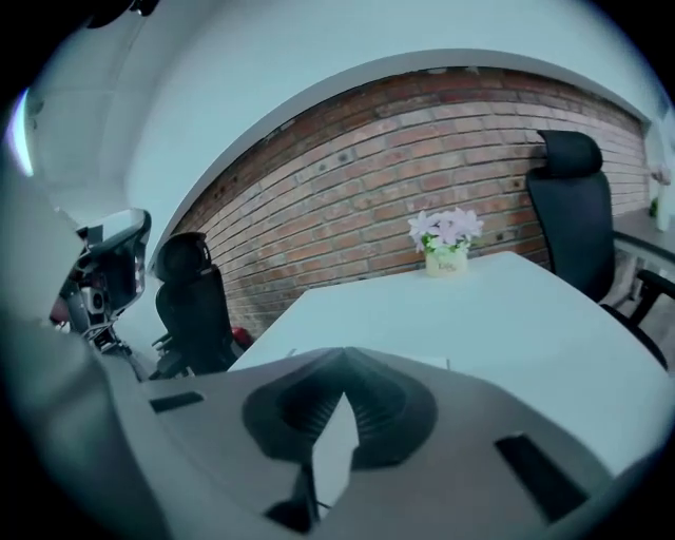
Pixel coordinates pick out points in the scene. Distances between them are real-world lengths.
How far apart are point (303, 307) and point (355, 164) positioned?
21.49 inches

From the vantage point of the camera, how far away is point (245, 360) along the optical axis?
33.6cm

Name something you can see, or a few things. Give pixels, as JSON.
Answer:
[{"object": "table", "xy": [496, 307]}]

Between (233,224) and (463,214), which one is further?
(233,224)

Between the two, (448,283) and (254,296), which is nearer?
(448,283)

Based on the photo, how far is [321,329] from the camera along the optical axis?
1.262ft

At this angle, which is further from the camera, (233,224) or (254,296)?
(254,296)

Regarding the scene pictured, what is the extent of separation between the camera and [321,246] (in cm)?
65.6

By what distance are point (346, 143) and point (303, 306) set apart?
61.1 centimetres

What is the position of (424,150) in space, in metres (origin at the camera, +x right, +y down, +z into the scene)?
(0.278, -0.403, 0.427)

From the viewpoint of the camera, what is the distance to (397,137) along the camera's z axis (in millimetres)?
436

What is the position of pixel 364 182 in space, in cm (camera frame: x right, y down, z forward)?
(7.9, -30.9, 52.4)

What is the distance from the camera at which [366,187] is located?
0.528 m

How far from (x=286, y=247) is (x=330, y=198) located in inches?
11.86

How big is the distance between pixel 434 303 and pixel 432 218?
0.687 ft

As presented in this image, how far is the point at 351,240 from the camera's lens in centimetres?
61.2

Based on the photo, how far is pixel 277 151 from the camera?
55.8cm

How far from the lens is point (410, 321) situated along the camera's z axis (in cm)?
31.0
